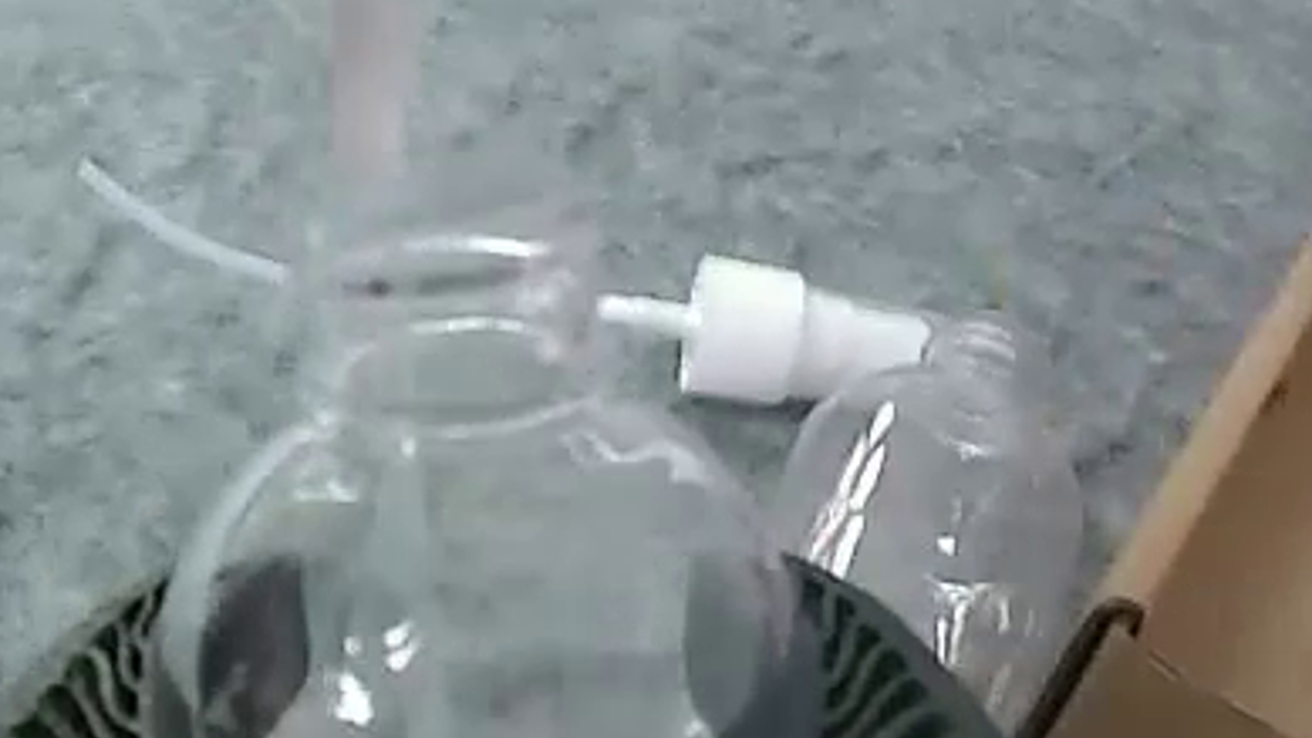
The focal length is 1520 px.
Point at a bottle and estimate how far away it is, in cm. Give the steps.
Position in the image: (929, 493)
Endpoints: (841, 388), (1072, 585)
Size in the image = √((1072 - 841)² + (585 - 388)²) = 304 px
True size ≈ 4.7 cm
Depth = focal length · true size / size in the image = 1520 · 4.7 / 304 = 23.5 cm
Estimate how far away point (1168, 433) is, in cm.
25.0
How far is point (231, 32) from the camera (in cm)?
31.3
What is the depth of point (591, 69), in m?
0.310
